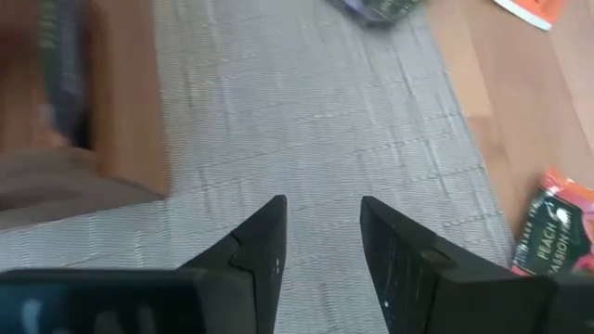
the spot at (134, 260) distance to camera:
5.2 inches
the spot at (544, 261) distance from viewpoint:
5.5 inches
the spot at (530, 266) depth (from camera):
5.5 inches
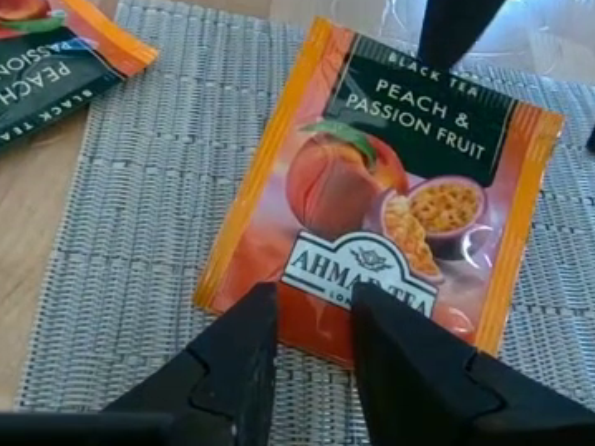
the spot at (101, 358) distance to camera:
3.8 inches
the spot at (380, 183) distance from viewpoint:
4.7 inches
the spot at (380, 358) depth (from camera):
3.3 inches
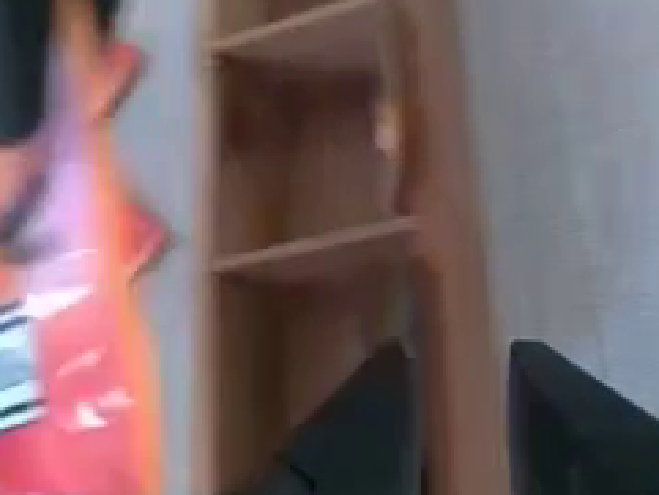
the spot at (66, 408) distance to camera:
4.1 inches
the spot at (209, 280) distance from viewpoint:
10.3 inches
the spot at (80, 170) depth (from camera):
4.1 inches
